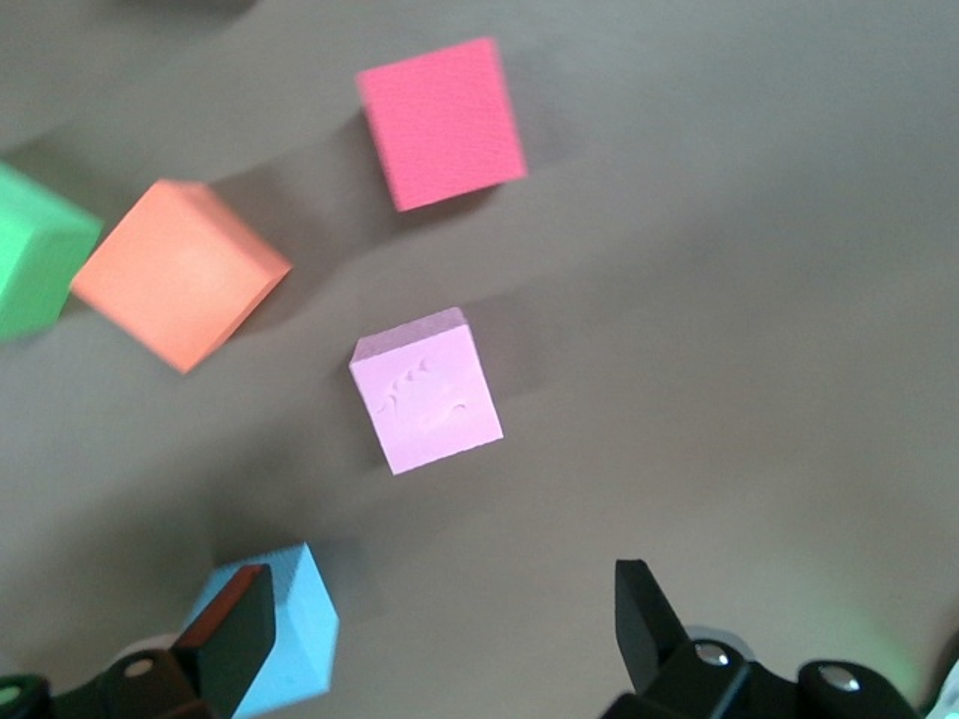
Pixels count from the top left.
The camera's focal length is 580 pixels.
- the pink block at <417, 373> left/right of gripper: Left
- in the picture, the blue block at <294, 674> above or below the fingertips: Below
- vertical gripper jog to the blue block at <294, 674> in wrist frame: Down by 0.127 m
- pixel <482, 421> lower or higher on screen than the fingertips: Higher
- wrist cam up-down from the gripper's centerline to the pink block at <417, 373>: Up by 0.040 m
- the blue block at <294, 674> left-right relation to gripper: Left
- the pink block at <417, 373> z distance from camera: 0.285 m
